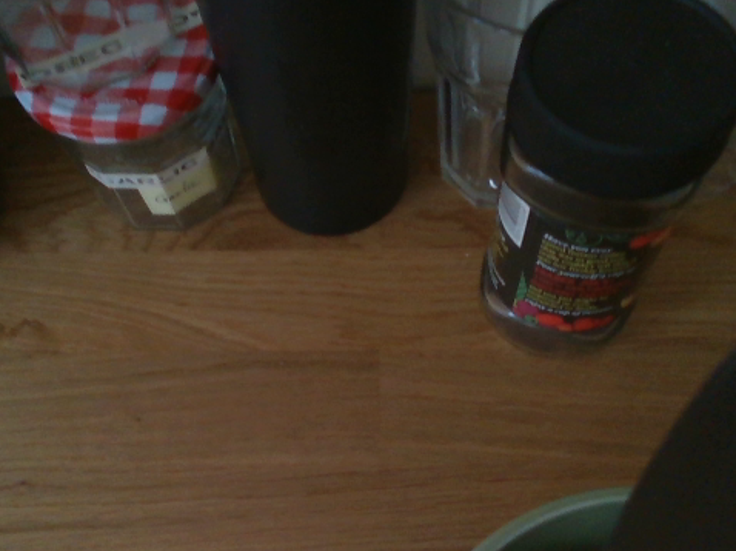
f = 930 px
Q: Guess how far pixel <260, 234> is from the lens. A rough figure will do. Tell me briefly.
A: About 42 cm.
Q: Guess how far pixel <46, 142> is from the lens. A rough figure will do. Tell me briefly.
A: About 45 cm.
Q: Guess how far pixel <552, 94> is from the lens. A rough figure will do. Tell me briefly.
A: About 26 cm.
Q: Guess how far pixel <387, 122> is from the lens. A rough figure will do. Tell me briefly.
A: About 36 cm.
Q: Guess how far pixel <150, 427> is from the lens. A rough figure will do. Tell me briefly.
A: About 39 cm.
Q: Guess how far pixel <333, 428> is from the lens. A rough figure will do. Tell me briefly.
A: About 38 cm.
